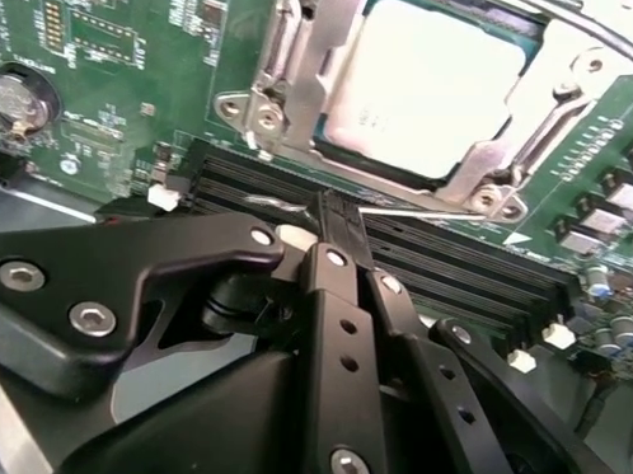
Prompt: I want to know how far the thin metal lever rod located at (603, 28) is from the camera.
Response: 11.8 cm.

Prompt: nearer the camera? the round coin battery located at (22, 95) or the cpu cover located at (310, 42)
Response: The cpu cover.

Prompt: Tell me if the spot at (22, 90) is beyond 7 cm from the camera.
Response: Yes.

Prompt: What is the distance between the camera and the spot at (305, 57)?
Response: 13.0 cm.

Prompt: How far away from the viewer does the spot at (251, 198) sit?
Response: 16.9 cm.

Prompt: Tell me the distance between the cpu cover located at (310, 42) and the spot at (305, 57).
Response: 0.4 cm.

